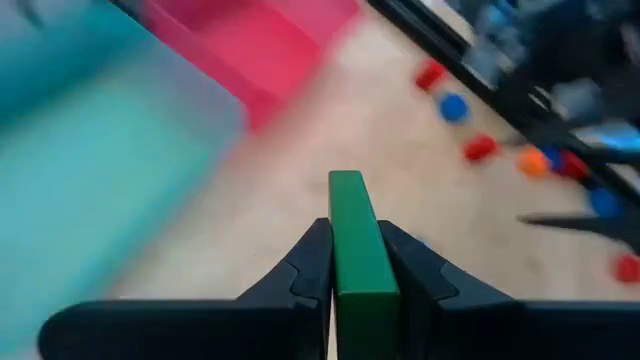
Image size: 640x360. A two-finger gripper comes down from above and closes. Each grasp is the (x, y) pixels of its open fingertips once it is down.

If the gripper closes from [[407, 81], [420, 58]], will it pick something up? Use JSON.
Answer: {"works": false, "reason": "slips"}

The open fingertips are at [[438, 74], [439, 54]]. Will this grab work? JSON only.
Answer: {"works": false, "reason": "misses"}

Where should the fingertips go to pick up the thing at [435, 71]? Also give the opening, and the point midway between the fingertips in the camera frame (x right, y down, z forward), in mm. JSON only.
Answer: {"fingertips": [[414, 68], [438, 91]], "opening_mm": 45, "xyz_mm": [140, -139, 435]}

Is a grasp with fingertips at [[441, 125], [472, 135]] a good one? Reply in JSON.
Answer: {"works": false, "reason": "misses"}

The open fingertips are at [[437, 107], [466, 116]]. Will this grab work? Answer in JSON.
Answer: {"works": true}

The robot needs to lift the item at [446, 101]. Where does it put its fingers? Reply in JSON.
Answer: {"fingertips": [[432, 108], [473, 123]]}

